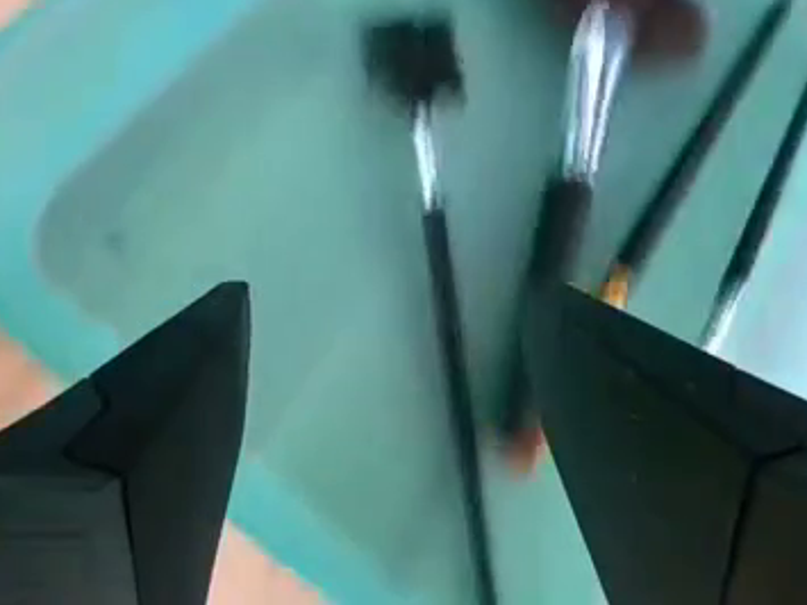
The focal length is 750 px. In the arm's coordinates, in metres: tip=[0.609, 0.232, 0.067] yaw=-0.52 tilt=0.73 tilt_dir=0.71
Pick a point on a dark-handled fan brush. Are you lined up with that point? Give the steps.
Dark-handled fan brush: pixel (651, 221)
Spot straight below the gripper: (299, 365)
Offset right in the picture ≈ 0.102 m
Offset up in the picture ≈ 0.042 m
Picture right, in the arm's axes = (cos(yaw), sin(yaw)) = (cos(-0.52), sin(-0.52)) = (0.868, -0.497)
Picture up, in the arm's axes = (-sin(yaw), cos(yaw)) = (0.497, 0.868)
Move = offset right * picture right + offset up * picture up = 0.102 * (0.868, -0.497) + 0.042 * (0.497, 0.868) = (0.109, -0.014) m
Goal = tip + move = (0.609, 0.232) + (0.109, -0.014) = (0.718, 0.218) m
Distance to move = sqrt(0.109^2 + (-0.014)^2) = 0.110 m
Lined up (within 0.02 m)? 0.110 >= 0.02, so no
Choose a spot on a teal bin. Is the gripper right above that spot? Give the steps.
Teal bin: pixel (157, 153)
Spot straight below the gripper: (299, 365)
Offset right in the picture ≈ -0.035 m
Offset up in the picture ≈ 0.045 m
Picture right, in the arm's axes = (cos(yaw), sin(yaw)) = (cos(-0.52), sin(-0.52)) = (0.868, -0.497)
Picture up, in the arm's axes = (-sin(yaw), cos(yaw)) = (0.497, 0.868)
Move = offset right * picture right + offset up * picture up = -0.035 * (0.868, -0.497) + 0.045 * (0.497, 0.868) = (-0.008, 0.056) m
Goal = tip + move = (0.609, 0.232) + (-0.008, 0.056) = (0.601, 0.288) m
Distance to move = sqrt((-0.008)^2 + 0.056^2) = 0.057 m
Lined up (within 0.02 m)? 0.057 >= 0.02, so no
